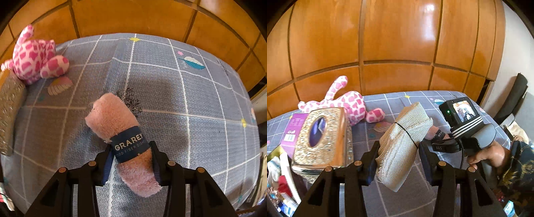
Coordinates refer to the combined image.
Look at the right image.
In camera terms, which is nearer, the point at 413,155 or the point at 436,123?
the point at 413,155

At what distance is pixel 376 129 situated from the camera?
0.318 m

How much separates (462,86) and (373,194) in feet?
2.895

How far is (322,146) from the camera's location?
130 mm

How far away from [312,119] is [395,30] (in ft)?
1.509

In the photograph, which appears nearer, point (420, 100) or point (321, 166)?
point (321, 166)

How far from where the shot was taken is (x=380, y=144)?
0.107 metres

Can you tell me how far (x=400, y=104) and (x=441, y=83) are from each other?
37.0cm

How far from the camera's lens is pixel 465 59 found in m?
0.537

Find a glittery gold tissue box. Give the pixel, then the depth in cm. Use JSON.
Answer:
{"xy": [322, 137], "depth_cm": 14.4}

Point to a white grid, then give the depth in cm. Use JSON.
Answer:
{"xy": [403, 150], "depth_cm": 10.3}

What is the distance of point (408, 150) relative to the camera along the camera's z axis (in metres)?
0.108

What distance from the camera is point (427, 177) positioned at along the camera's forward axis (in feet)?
0.237

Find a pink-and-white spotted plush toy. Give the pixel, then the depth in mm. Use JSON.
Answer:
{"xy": [347, 103], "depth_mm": 241}

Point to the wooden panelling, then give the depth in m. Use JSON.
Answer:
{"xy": [394, 41], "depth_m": 0.374}

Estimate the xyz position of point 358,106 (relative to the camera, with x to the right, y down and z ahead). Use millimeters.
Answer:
(-110, -26, 259)

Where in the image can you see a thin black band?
(406, 132)

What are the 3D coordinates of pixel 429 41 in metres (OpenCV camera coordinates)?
(0.156, -0.390, 0.409)

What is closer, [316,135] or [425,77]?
[316,135]

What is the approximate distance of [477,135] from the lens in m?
0.129

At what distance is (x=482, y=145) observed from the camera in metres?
0.116

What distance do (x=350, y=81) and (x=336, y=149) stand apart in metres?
0.384
